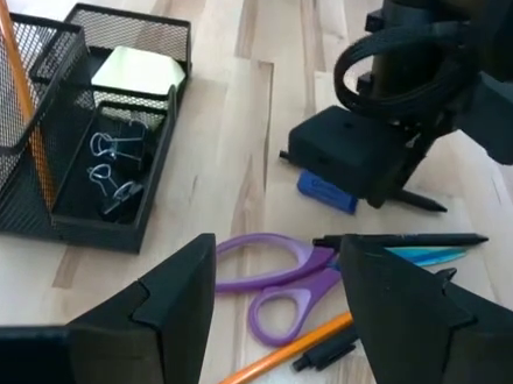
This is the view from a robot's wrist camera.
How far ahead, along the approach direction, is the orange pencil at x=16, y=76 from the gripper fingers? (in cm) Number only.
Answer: 14.0
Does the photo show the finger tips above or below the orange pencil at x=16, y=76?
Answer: below
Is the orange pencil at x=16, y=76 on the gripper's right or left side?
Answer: left
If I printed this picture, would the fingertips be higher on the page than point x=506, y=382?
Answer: yes
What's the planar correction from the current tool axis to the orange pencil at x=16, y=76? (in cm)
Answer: 15.0 left; 4.0 up
